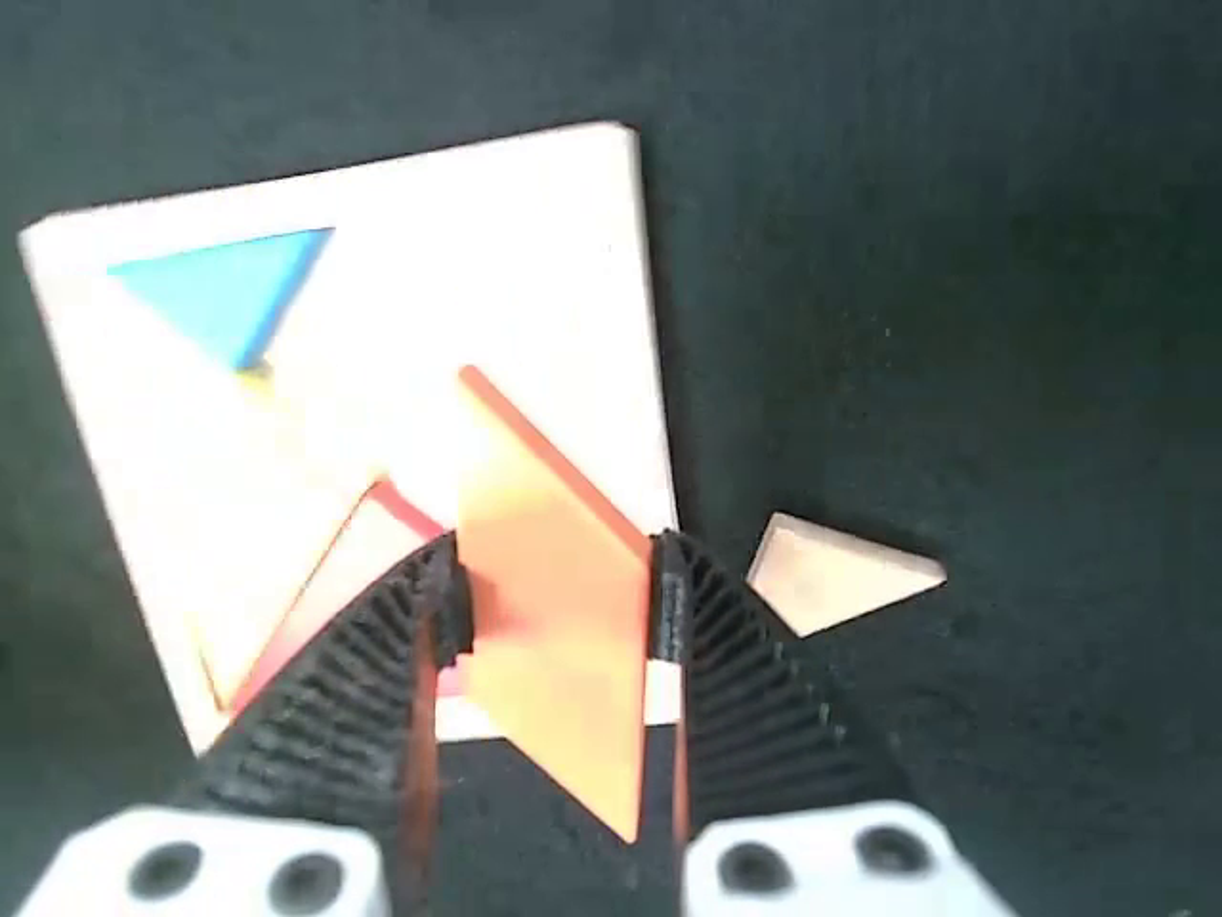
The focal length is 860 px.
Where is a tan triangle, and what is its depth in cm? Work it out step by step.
Position in the image: (821, 574)
Edges: (832, 625), (858, 539)
Apparent size = √((858 − 832)² + (625 − 539)²) = 90 px
Physical size ≈ 1.9 cm
Depth = focal length × physical size / apparent size = 860 × 1.9 / 90 = 18.2 cm
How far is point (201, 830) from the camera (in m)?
0.076
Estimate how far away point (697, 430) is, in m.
0.176
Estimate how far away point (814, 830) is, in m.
0.077
